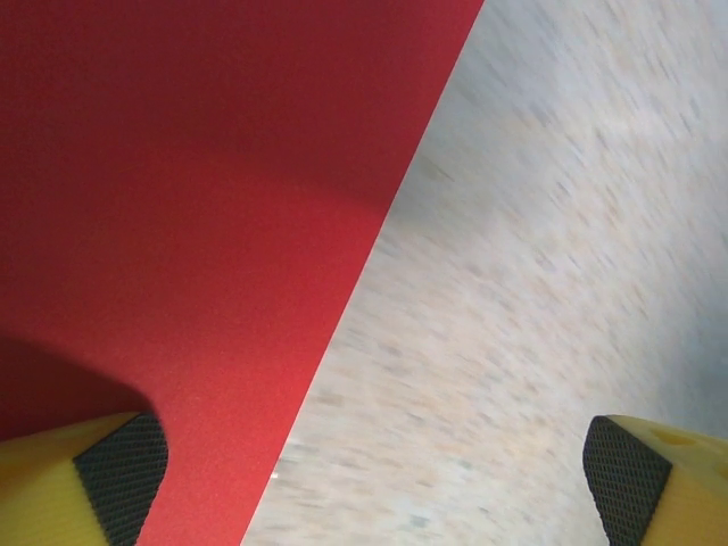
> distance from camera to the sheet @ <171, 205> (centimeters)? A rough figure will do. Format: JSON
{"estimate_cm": 8}
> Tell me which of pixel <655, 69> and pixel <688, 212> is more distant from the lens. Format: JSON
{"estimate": "pixel <688, 212>"}
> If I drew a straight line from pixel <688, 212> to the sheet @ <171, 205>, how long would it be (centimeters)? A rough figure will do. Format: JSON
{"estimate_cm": 24}
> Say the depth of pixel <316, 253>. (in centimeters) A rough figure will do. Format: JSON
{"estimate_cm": 10}
